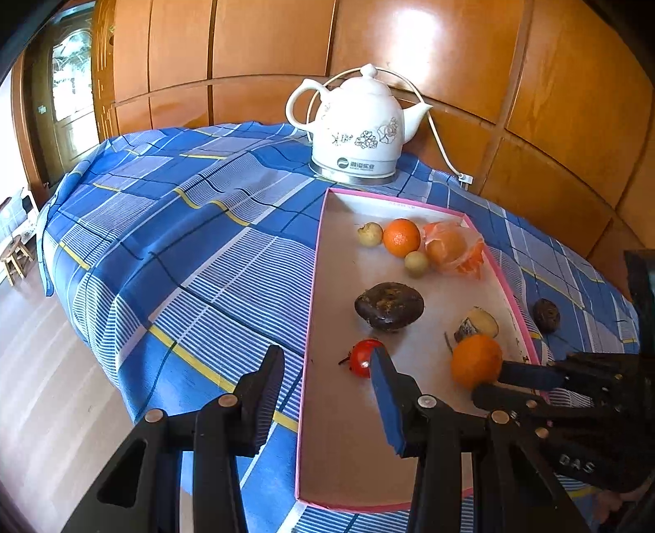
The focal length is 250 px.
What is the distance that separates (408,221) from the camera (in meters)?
0.243

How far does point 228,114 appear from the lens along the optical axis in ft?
2.011

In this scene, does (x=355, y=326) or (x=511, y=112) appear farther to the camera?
(x=511, y=112)

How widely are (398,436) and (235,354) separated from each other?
13.2cm

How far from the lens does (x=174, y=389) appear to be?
13.8cm

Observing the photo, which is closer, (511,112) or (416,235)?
(416,235)

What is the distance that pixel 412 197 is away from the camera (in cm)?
36.8

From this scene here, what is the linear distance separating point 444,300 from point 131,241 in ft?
1.113

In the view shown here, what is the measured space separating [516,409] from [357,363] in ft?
0.350

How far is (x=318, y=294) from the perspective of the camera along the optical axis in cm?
20.8

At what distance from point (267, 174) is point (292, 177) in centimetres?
4.0

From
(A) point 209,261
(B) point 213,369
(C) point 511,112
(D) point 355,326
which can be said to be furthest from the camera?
(C) point 511,112

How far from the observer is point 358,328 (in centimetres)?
18.9

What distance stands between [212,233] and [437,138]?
398 millimetres

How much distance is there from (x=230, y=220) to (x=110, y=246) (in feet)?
0.492

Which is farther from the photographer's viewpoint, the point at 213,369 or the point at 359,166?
the point at 359,166

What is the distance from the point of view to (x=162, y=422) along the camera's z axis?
57mm

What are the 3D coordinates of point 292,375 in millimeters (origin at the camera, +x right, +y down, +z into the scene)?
(-23, 73, 158)

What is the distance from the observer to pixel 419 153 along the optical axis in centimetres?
49.9

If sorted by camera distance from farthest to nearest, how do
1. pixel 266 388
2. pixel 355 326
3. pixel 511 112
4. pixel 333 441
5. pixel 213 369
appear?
pixel 511 112 → pixel 355 326 → pixel 213 369 → pixel 333 441 → pixel 266 388

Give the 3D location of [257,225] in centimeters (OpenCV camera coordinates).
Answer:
(-7.9, -4.6, 27.8)

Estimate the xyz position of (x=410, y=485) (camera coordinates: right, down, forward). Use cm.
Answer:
(5.2, 13.2, 10.6)

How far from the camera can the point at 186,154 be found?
0.451m
